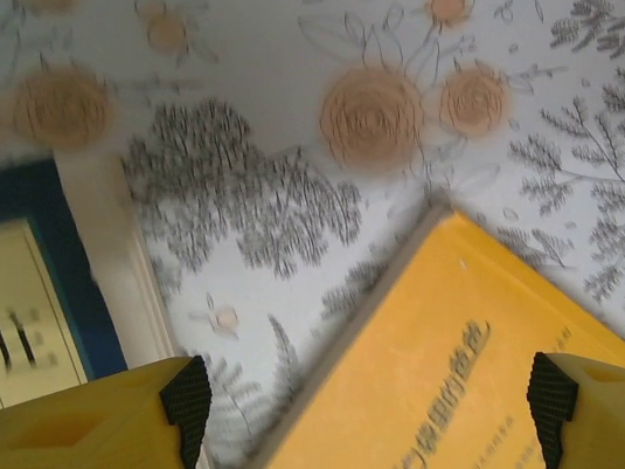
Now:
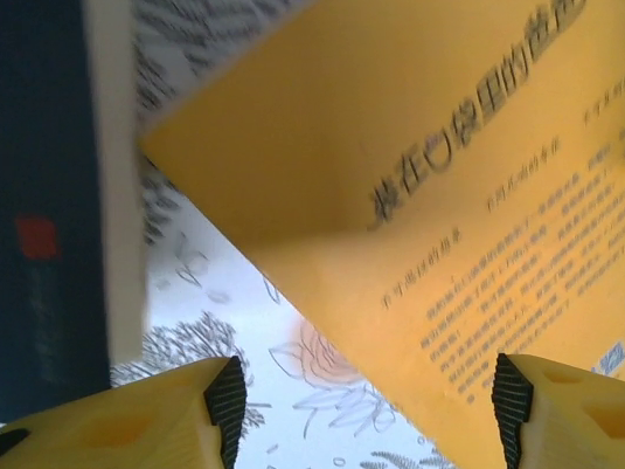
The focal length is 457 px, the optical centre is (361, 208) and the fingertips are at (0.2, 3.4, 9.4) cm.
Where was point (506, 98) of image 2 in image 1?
[453, 411]
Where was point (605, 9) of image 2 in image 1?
[508, 324]
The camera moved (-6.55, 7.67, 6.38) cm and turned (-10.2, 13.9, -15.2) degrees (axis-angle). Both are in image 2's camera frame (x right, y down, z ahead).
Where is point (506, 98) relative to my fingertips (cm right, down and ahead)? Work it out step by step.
Match in image 1: (453, 411)
Lens distortion: small
With the camera's turn undone = (453, 411) rotated by (10.2, -13.9, 15.2) degrees = (298, 321)
Parallax in y = 321 − 98 = 223 px
Pixels from centre = 321 − 208 = 113 px
Depth = (focal length × move down − pixels from centre × move ahead) ÷ parallax = (457 × 7.67 − 113 × 6.38) ÷ 223 = (3505.19 − 720.94) ÷ 223 = 2784.25 ÷ 223 = 12.5 cm
Right of the camera = (x − centre x) × depth ÷ focal length = (506 − 361) × 12.5 ÷ 457 = 4.0 cm
Down from the camera = (y − centre y) × depth ÷ focal length = (98 − 208) × 12.5 ÷ 457 = -3.0 cm
Offset = (right, down, depth) − fingertips = (4.0, -3.0, 12.5) − (0.2, 3.4, 9.4) = (3.8, -6.4, 3.1) cm
Between the fingers? no
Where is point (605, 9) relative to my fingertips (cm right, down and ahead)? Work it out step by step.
Match in image 1: (508, 324)
Lens distortion: small
With the camera's turn undone = (508, 324) rotated by (10.2, -13.9, 15.2) degrees = (368, 256)
Parallax in y = 256 − 9 = 247 px
Pixels from centre = 256 − 208 = 48 px
Depth = (focal length × move down − pixels from centre × move ahead) ÷ parallax = (457 × 7.67 − 48 × 6.38) ÷ 247 = (3505.19 − 306.24) ÷ 247 = 3198.95 ÷ 247 = 13.0 cm
Right of the camera = (x − centre x) × depth ÷ focal length = (605 − 361) × 13.0 ÷ 457 = 6.9 cm
Down from the camera = (y − centre y) × depth ÷ focal length = (9 − 208) × 13.0 ÷ 457 = -5.7 cm
Offset = (right, down, depth) − fingertips = (6.9, -5.7, 13.0) − (0.2, 3.4, 9.4) = (6.7, -9.1, 3.6) cm
Between the fingers? no
